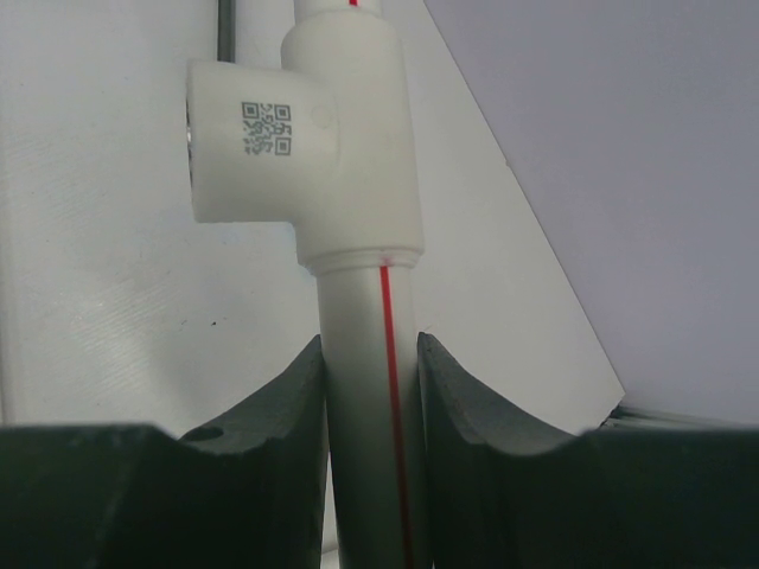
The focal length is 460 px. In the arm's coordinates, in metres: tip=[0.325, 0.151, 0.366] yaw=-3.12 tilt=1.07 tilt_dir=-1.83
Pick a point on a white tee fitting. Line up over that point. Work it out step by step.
White tee fitting: at (304, 145)
Going straight down, the gripper lands at: (223, 347)
Error right in the picture ≈ -0.038 m, after correcting for the viewing angle (in raw pixels, the point is right of the landing spot)
Error up in the picture ≈ 0.042 m
Picture right, in the arm's axes = (cos(yaw), sin(yaw)) = (cos(-3.12), sin(-3.12)) = (-1.000, -0.022)
Picture up, in the arm's axes = (-sin(yaw), cos(yaw)) = (0.022, -1.000)
Move = error right × picture right + error up × picture up = -0.038 × (-1.000, -0.022) + 0.042 × (0.022, -1.000) = (0.039, -0.041) m
Goal = tip + move = (0.325, 0.151) + (0.039, -0.041) = (0.364, 0.110) m
Length of the move = √(0.039² + (-0.041)²) = 0.057 m
Lined up already (within 0.02 m)? 0.057 ≥ 0.02, so no
